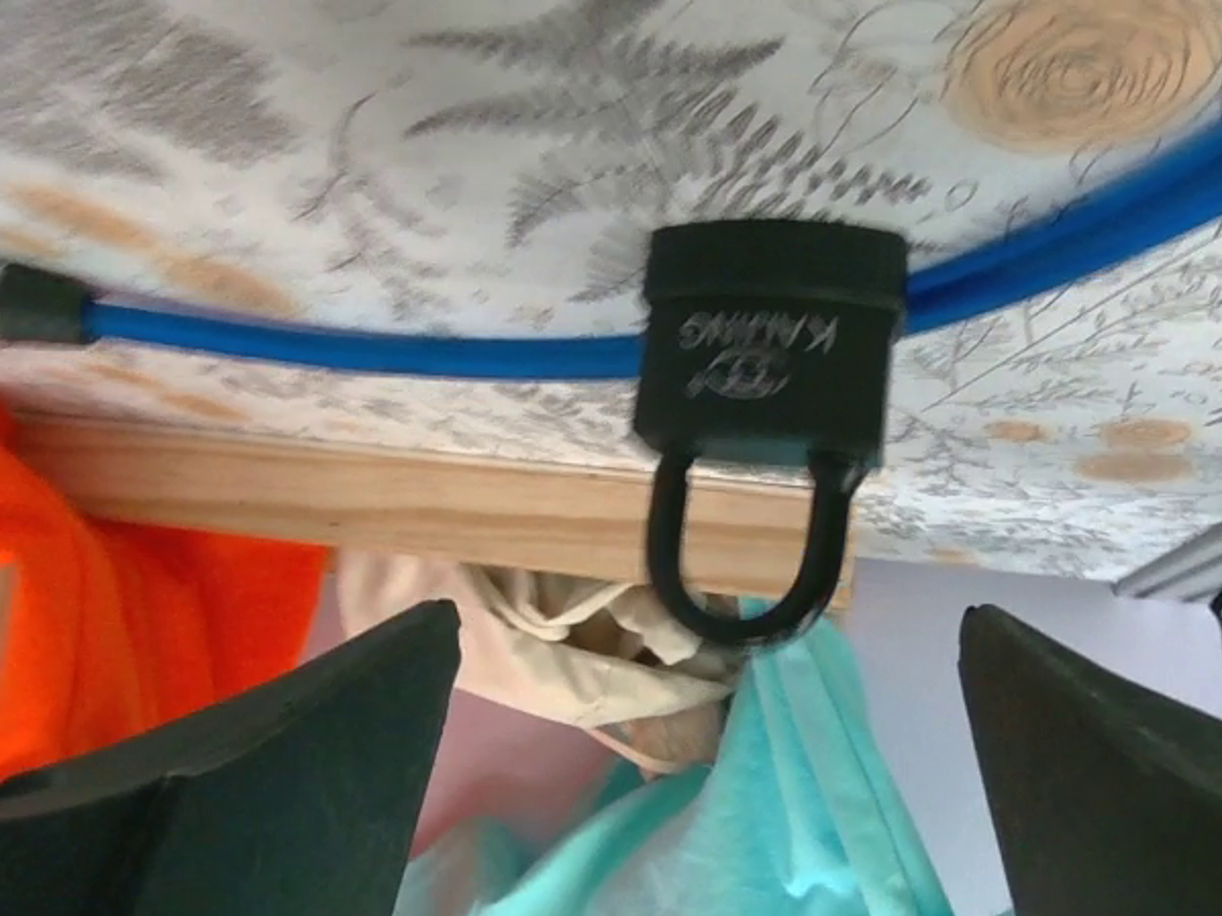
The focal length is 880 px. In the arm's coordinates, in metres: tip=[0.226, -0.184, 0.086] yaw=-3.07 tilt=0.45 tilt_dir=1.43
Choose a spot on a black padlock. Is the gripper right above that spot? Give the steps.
Black padlock: at (774, 294)
Going straight down, the gripper lands at: (755, 190)
Offset right in the picture ~ 0.006 m
Offset up in the picture ~ -0.011 m
Picture right, in the arm's axes = (cos(yaw), sin(yaw)) = (cos(-3.07), sin(-3.07)) = (-0.997, -0.072)
Picture up, in the arm's axes = (-sin(yaw), cos(yaw)) = (0.072, -0.997)
Move = offset right * picture right + offset up * picture up = 0.006 * (-0.997, -0.072) + (-0.011) * (0.072, -0.997) = (-0.007, 0.011) m
Goal = tip + move = (0.226, -0.184) + (-0.007, 0.011) = (0.219, -0.173) m
Length of the move = sqrt((-0.007)**2 + 0.011**2) = 0.013 m
Lined up (within 0.02 m)? 0.013 < 0.02, so yes
